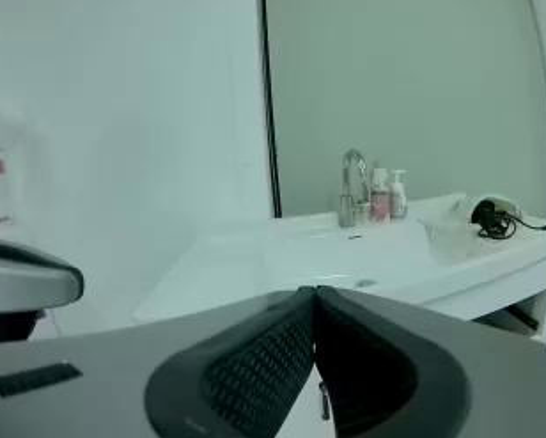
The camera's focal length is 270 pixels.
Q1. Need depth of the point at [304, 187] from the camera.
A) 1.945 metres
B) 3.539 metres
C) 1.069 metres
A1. C)

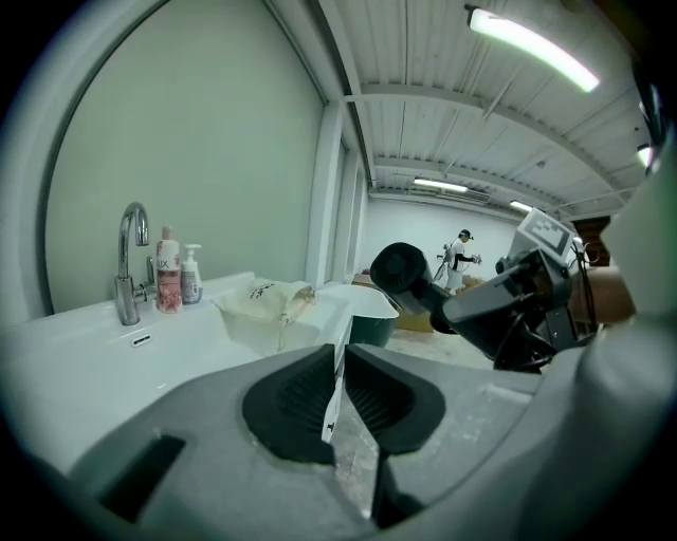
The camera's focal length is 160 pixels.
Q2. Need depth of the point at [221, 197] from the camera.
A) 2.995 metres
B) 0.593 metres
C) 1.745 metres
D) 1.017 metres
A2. B)

